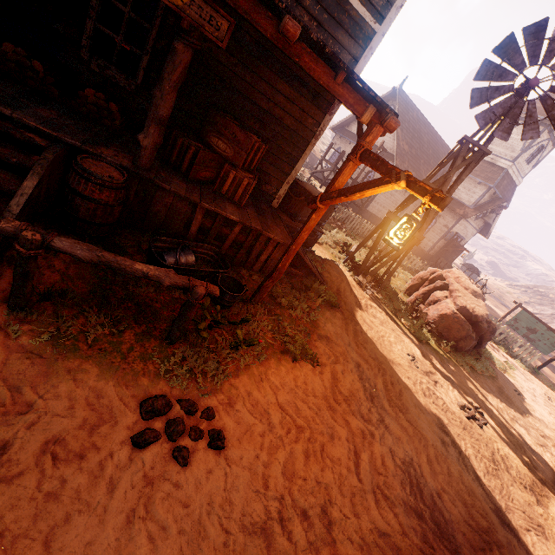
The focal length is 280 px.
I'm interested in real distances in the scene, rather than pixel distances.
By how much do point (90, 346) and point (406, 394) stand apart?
5.58 meters

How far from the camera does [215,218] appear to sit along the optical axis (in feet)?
16.4

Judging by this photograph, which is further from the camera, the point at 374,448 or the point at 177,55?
the point at 374,448

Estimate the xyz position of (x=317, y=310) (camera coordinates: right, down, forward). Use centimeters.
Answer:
(91, 73, 625)

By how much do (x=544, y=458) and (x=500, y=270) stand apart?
90.2 metres

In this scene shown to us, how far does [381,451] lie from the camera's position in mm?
3990

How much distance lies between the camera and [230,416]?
3.14 metres

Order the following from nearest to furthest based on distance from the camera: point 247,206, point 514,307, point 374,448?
point 374,448 → point 247,206 → point 514,307

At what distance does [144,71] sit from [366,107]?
398 centimetres

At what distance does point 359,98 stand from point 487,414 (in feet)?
26.5

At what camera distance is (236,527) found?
2.36m

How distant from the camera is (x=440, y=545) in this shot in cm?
334

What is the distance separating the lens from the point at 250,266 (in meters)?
5.77

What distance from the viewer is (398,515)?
3354 millimetres

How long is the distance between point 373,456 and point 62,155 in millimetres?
5903

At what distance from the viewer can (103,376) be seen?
8.83 ft

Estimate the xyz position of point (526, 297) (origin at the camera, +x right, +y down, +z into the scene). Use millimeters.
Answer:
(48179, 3938, 53625)

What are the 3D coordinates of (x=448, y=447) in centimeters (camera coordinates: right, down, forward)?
(311, 309, 504)

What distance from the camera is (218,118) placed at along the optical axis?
16.8ft

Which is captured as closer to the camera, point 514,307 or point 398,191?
point 514,307

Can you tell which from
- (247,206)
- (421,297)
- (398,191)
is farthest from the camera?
(398,191)

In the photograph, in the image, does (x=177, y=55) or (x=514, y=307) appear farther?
(x=514, y=307)

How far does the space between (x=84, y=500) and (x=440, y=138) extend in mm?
35988
